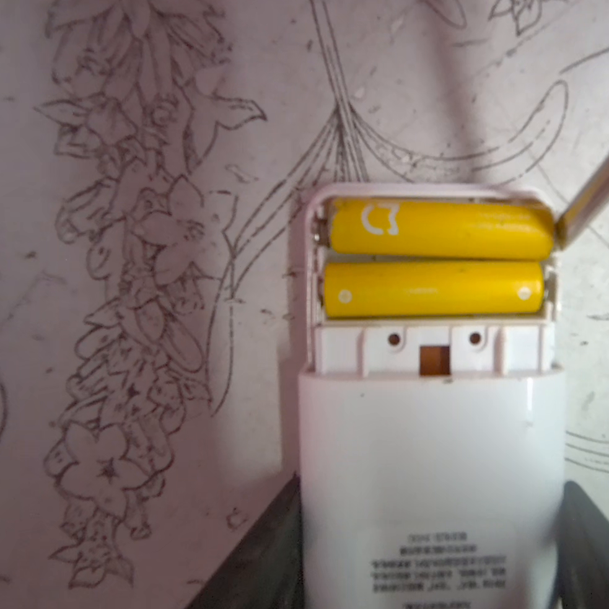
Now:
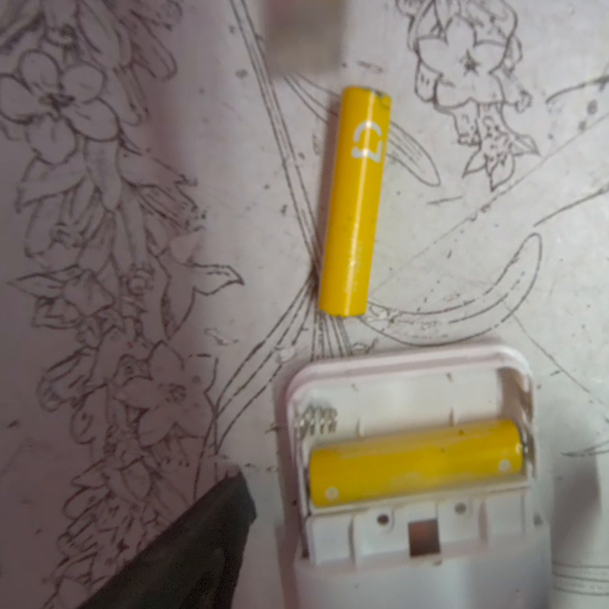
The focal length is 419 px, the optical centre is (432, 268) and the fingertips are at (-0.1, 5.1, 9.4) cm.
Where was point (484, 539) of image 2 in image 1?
[498, 370]
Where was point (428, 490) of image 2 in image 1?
[442, 315]
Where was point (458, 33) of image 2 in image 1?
out of view
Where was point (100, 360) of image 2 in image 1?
[120, 193]
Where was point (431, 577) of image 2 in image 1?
[440, 396]
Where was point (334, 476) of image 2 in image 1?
[348, 281]
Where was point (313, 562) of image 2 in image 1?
[318, 371]
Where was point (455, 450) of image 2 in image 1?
[474, 271]
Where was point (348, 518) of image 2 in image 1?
[358, 331]
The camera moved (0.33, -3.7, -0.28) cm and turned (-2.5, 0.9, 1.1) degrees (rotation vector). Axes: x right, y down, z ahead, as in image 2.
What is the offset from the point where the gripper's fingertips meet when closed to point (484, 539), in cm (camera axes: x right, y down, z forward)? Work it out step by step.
Match in image 1: (498, 370)
Lens distortion: small
Without the rotation = (498, 370) rotated by (2.5, -0.9, -1.1) degrees = (492, 349)
Shift in y = 349 - 539 = -190 px
Pixels from centre = 349 - 268 = 81 px
Depth = (focal length × move down - pixels from centre × move ahead) / shift = (419 × (-3.7) - 81 × (-0.28)) / (-190) = (-1550.3 - (-22.68)) / (-190) = -1527.62 / (-190) = 8.0 cm
Right of the camera ≈ 1.0 cm
Down from the camera ≈ 4.9 cm
From the fingertips = (right, down, depth) - fingertips = (1.0, 4.9, 8.0) - (-0.1, 5.1, 9.4) = (1.1, -0.2, -1.4) cm
Between the fingers? yes
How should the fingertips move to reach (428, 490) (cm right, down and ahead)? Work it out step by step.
Match in image 1: (442, 315)
Lens distortion: small
Without the rotation = (442, 315) rotated by (2.5, -0.9, -1.1) degrees = (436, 296)
Shift in y = 296 - 490 = -194 px
Pixels from centre = 296 - 268 = 28 px
Depth = (focal length × move down - pixels from centre × move ahead) / shift = (419 × (-3.7) - 28 × (-0.28)) / (-194) = (-1550.3 - (-7.84)) / (-194) = -1542.46 / (-194) = 8.0 cm
Right of the camera ≈ -0.1 cm
Down from the camera ≈ 4.0 cm
From the fingertips = (right, down, depth) - fingertips = (-0.1, 4.0, 8.0) - (-0.1, 5.1, 9.4) = (0.0, -1.1, -1.4) cm
Between the fingers? maybe
